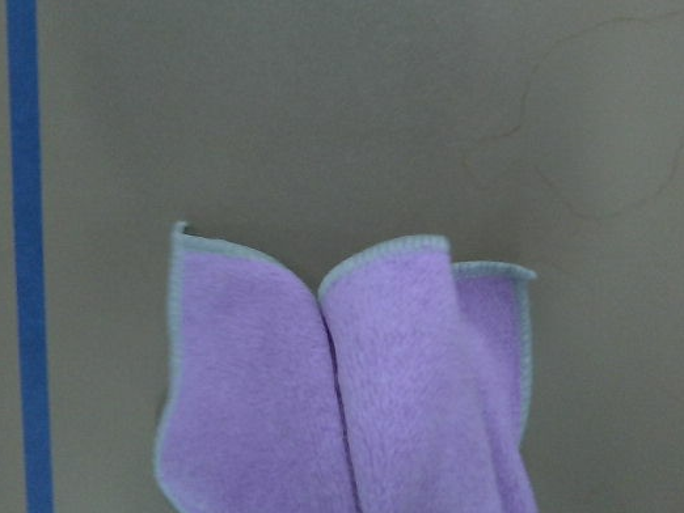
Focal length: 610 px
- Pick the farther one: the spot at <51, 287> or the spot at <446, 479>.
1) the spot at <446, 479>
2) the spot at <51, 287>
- 2
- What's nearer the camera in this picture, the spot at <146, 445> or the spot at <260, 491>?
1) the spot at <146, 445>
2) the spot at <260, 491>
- 2
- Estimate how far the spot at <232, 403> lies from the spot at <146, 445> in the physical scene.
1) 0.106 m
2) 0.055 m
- 2
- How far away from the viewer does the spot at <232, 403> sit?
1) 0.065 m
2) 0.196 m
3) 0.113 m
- 2
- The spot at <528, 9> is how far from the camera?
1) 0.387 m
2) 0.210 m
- 2
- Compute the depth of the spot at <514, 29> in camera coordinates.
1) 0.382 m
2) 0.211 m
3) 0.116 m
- 2
